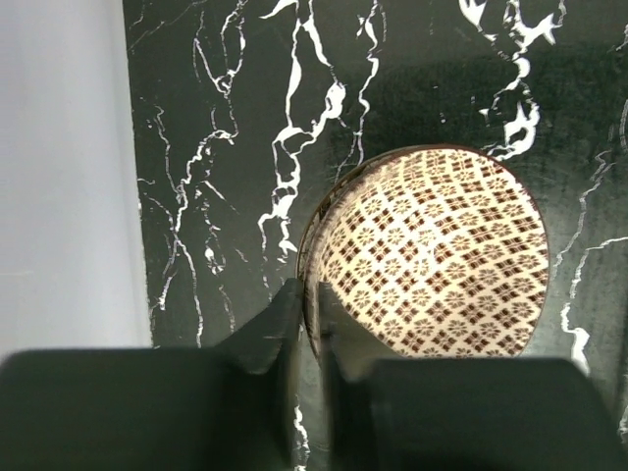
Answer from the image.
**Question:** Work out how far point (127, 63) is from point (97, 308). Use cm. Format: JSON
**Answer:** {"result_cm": 16.8}

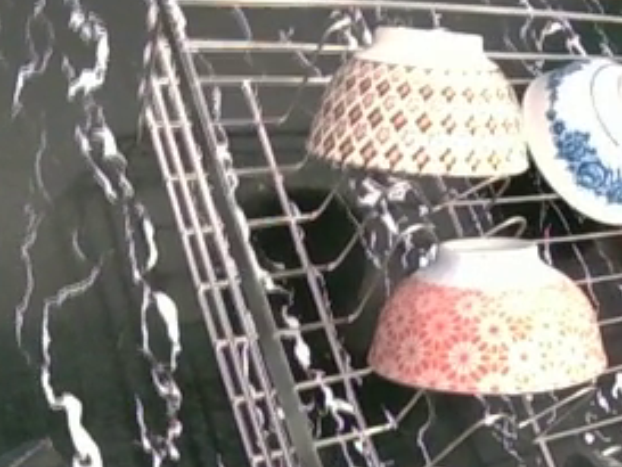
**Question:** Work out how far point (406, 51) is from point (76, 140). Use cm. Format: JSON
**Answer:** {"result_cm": 17.6}

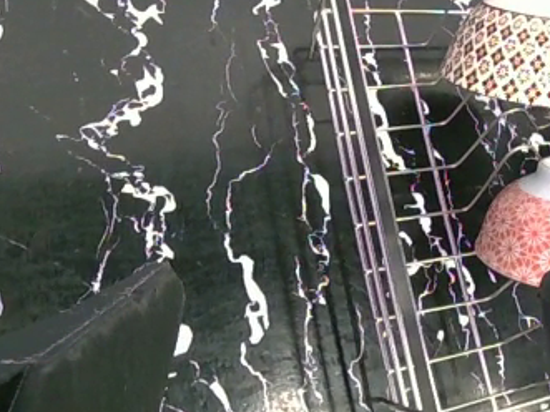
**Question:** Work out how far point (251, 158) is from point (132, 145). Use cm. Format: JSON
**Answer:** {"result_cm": 7.2}

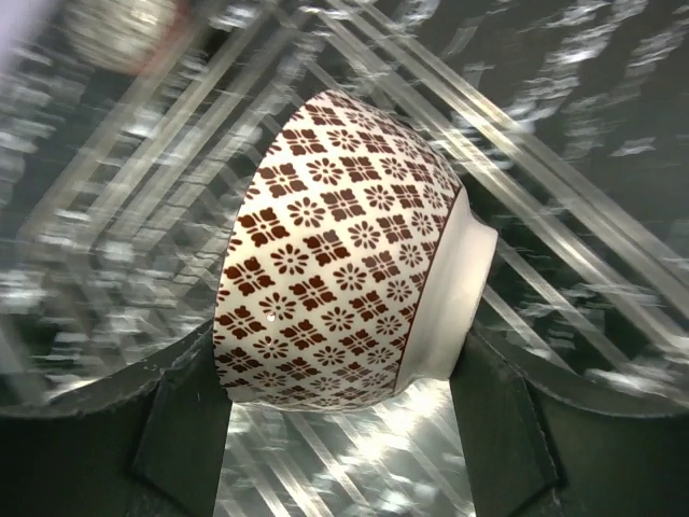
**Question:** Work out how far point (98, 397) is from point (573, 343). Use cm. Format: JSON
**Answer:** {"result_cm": 31.2}

